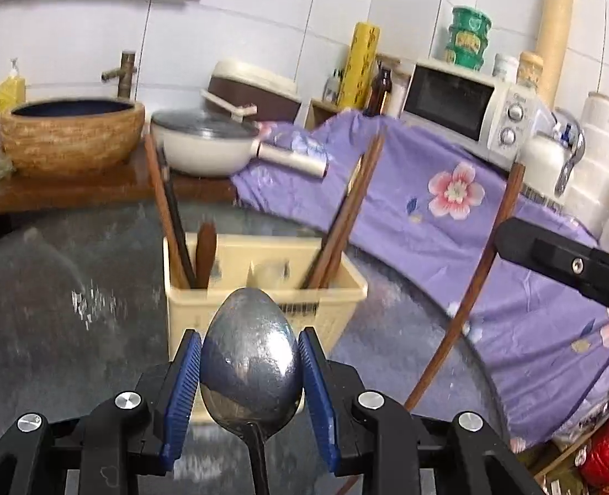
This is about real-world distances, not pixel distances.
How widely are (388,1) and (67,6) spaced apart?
1.201 m

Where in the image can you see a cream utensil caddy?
[269,290]

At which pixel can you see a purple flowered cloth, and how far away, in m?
(446, 210), 0.842 m

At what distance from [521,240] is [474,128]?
92.9 centimetres

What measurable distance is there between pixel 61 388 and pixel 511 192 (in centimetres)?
37.3

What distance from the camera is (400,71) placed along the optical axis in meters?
1.077

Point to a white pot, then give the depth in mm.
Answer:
[206, 146], 716 mm

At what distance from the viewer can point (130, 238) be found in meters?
0.497

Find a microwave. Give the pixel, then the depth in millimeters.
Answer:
[468, 110], 879 millimeters

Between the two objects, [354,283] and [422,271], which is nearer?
[354,283]

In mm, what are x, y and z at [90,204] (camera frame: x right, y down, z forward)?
(-444, -93, 603)

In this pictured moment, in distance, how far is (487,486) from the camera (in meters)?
0.048

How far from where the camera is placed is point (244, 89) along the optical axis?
0.900m

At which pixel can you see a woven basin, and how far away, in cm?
(73, 135), 54.3 cm

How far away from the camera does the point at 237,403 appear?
0.103 metres

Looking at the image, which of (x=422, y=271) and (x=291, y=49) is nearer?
(x=422, y=271)

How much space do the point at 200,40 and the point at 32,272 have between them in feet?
3.108

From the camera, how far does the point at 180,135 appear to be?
0.693 metres

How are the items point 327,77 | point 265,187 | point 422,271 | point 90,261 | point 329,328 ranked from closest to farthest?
1. point 329,328
2. point 90,261
3. point 422,271
4. point 265,187
5. point 327,77

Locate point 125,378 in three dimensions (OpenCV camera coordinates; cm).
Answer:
(-17.3, 13.1, 28.4)

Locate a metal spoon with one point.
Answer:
[251,367]

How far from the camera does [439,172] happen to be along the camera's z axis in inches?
34.93

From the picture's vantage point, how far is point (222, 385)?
4.21 inches
